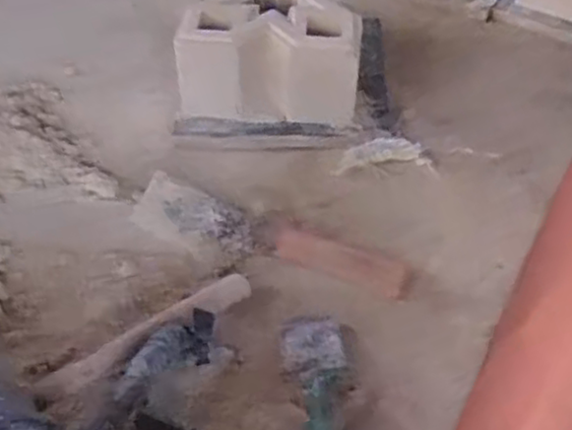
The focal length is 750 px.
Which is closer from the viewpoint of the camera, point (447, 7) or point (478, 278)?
point (478, 278)

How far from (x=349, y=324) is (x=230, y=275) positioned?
126 millimetres

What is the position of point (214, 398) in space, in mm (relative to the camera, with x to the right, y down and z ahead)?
(-60, 152, 619)

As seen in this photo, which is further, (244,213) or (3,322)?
(244,213)

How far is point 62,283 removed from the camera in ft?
2.302

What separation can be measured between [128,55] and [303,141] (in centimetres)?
26.9

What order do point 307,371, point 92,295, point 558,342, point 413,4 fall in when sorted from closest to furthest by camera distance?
point 558,342 < point 307,371 < point 92,295 < point 413,4

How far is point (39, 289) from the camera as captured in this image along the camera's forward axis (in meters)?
0.693

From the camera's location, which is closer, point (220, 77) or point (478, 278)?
point (478, 278)

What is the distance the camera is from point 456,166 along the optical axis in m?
0.843

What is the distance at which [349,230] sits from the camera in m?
0.769

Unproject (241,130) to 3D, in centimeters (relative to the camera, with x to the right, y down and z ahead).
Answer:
(-5.0, -9.6, 85.0)

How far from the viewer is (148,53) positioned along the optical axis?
96.5 centimetres

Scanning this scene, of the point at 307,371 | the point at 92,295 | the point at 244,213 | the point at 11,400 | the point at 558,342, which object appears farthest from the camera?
the point at 244,213

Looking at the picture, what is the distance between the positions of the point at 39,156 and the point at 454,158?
0.457m

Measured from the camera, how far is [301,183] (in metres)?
0.821

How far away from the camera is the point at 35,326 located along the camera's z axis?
0.662 meters

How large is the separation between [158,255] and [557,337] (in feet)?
1.531

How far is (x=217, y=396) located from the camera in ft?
2.039

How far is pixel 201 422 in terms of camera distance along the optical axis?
23.68 inches

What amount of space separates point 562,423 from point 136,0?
96.0 centimetres

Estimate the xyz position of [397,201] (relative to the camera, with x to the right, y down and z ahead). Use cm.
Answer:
(11.9, -1.4, 80.6)

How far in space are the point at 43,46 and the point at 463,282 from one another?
0.696m
